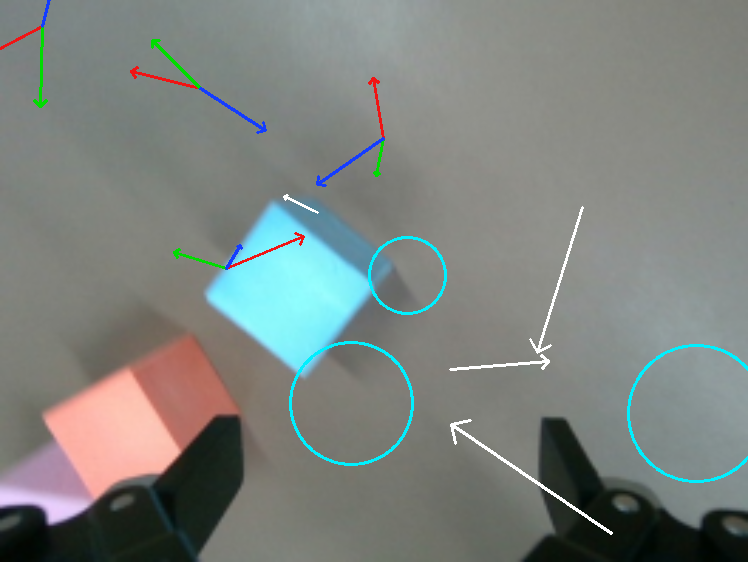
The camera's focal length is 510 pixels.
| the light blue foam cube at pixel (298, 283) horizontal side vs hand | left |
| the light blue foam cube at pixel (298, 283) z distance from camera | 0.240m |
